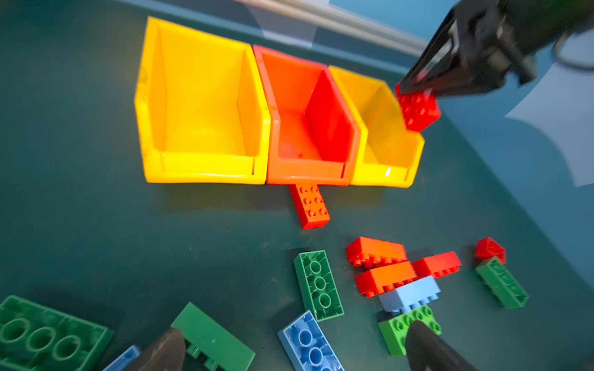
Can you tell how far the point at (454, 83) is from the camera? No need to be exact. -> Maybe 23 centimetres.
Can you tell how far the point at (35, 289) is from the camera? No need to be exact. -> Maybe 15 centimetres.
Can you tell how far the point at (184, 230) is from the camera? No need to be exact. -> Maybe 22 centimetres.
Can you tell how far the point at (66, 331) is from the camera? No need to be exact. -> Maybe 13 centimetres.
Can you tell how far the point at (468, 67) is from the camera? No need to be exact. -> Maybe 20 centimetres.
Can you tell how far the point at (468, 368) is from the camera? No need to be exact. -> Maybe 6 centimetres.
